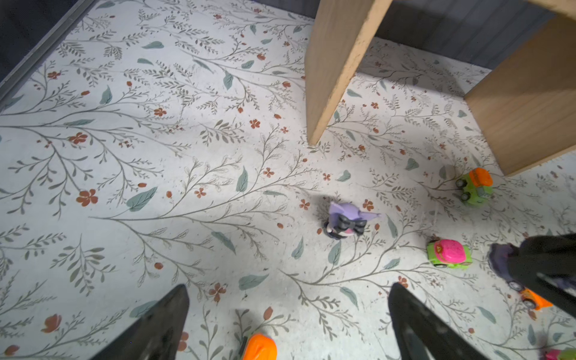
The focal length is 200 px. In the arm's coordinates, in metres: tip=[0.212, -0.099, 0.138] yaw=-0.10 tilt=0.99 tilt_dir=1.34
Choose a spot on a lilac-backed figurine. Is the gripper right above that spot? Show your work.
Lilac-backed figurine: at (346, 221)
Going straight down, the gripper lands at: (261, 299)
Gap right in the picture ≈ 0.077 m
Gap up in the picture ≈ 0.063 m
Picture right, in the arm's axes = (cos(yaw), sin(yaw)) = (cos(-0.10), sin(-0.10)) = (0.995, -0.100)
Picture up, in the arm's axes = (-sin(yaw), cos(yaw)) = (0.100, 0.995)
Move = gap right * picture right + gap up * picture up = 0.077 * (0.995, -0.100) + 0.063 * (0.100, 0.995) = (0.083, 0.055) m
Goal = tip + move = (0.212, -0.099) + (0.083, 0.055) = (0.295, -0.044) m
Length of the move = sqrt(0.083^2 + 0.055^2) = 0.100 m
Lined up (within 0.02 m)? 0.100 >= 0.02, so no
